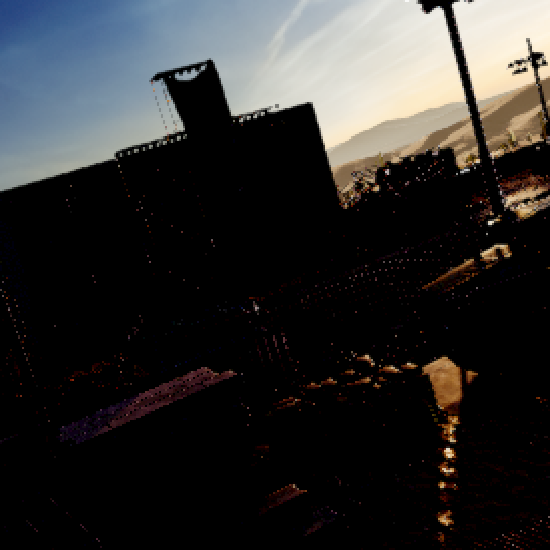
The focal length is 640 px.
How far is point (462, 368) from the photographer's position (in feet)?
62.1

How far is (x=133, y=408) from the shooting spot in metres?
14.1

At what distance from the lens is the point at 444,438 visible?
15682 millimetres

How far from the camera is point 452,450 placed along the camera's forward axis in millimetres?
15017

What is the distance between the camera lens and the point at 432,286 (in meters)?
17.4

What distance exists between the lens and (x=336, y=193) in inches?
1984

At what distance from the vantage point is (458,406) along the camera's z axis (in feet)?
56.9

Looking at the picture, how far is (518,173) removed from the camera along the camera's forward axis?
71.3m

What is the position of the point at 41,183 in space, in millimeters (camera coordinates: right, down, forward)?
(-14866, -5744, 39024)

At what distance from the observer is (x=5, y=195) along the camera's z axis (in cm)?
3784

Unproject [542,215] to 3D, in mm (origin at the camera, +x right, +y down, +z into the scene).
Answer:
(6155, -1328, 16848)
